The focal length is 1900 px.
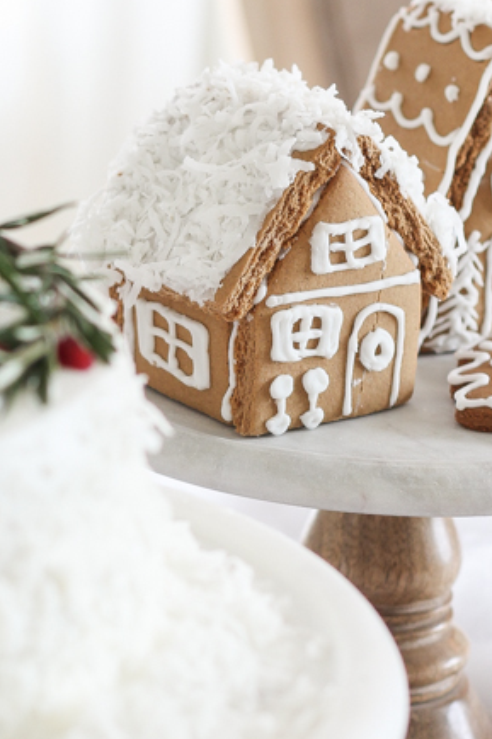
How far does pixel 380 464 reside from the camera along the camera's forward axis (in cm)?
82

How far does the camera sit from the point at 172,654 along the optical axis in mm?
583

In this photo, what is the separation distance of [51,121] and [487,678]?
121 cm

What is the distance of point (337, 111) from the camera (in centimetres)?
86

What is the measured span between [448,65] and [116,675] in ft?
1.71

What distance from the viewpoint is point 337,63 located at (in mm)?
1835

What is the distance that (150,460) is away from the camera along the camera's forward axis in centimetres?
86

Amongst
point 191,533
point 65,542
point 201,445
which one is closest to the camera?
point 65,542

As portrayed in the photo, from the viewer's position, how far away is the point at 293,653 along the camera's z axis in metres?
0.60

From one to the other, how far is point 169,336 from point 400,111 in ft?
0.70

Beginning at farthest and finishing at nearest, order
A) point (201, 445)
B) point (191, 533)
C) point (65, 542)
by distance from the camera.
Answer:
point (201, 445) > point (191, 533) > point (65, 542)

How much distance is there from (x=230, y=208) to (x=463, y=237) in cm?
17

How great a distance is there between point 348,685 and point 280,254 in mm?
313

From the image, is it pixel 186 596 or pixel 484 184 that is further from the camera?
pixel 484 184

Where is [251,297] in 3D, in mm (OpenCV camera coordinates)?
(2, -32, 849)

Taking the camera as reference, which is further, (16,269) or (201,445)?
(201,445)

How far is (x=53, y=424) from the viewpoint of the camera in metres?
0.55

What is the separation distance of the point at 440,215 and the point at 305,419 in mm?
130

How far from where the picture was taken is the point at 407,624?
1000 millimetres

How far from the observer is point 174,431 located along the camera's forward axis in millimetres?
874

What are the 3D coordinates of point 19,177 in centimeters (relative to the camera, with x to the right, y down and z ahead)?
(-25, -21, 210)

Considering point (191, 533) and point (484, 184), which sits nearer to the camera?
point (191, 533)

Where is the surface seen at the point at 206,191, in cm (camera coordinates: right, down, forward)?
(-2, -8, 86)
